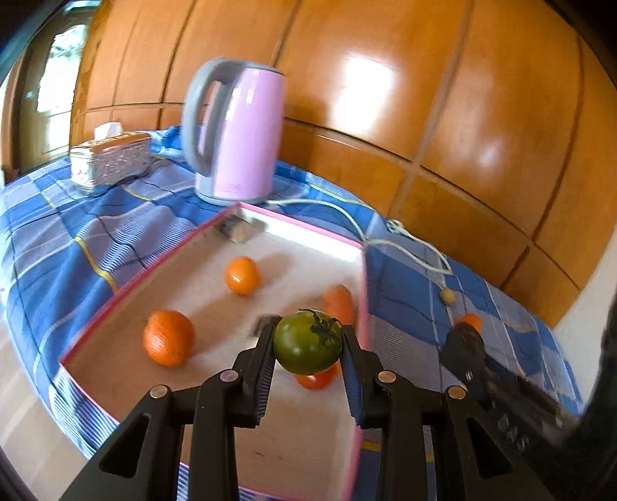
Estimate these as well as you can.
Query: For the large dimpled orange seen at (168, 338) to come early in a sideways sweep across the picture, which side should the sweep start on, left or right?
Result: left
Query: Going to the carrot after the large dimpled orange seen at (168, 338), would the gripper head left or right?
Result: right
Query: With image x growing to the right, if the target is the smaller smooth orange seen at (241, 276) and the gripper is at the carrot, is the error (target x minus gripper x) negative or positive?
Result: negative
